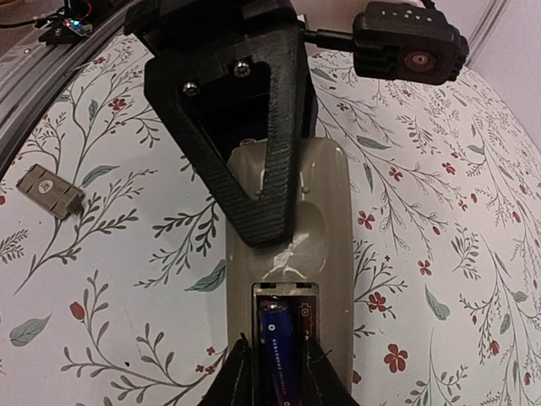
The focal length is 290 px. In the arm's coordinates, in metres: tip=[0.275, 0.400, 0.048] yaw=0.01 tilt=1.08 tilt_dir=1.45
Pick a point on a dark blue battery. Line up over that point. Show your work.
Dark blue battery: pixel (279, 342)
Where the gripper would land: (275, 348)
Gap right in the image ≈ -0.001 m
Gap up in the image ≈ 0.001 m
Image right, in the arm's axes = (cos(yaw), sin(yaw)) = (cos(0.01), sin(0.01)) = (1.000, 0.010)
Image up, in the arm's axes = (-sin(yaw), cos(yaw)) = (-0.010, 1.000)
Move = gap right × image right + gap up × image up = -0.001 × (1.000, 0.010) + 0.001 × (-0.010, 1.000) = (-0.001, 0.001) m
Goal = tip + move = (0.275, 0.400) + (-0.001, 0.001) = (0.274, 0.401) m
Length of the move = √((-0.001)² + 0.001²) = 0.001 m
Lined up to begin with (within 0.02 m)? 0.001 < 0.02, so yes
